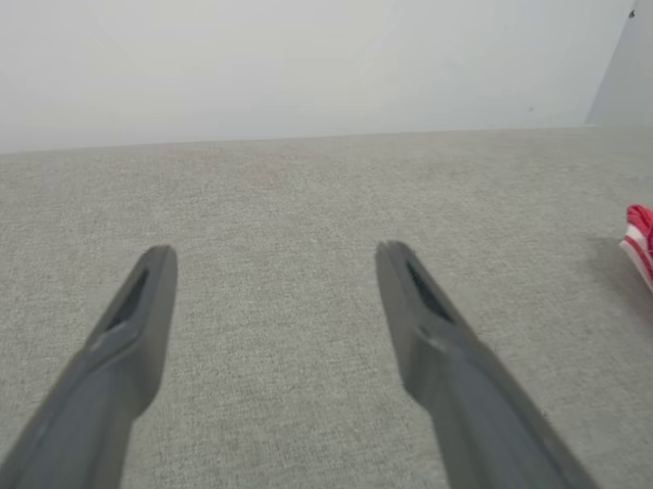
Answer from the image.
As for the spot at column 7, row 91 and the spot at column 452, row 351, the farther away is the spot at column 7, row 91.
The spot at column 579, row 99 is farther from the camera than the spot at column 117, row 26 by 30.7cm.
Relative to the camera, the spot at column 226, row 224 sits at a depth of 32.4cm.
Weighing the spot at column 480, row 240 against the spot at column 210, row 339 for camera distance, the nearer is the spot at column 210, row 339.
Straight-line distance, the spot at column 7, row 91 to the spot at column 452, row 351: 59.1cm.
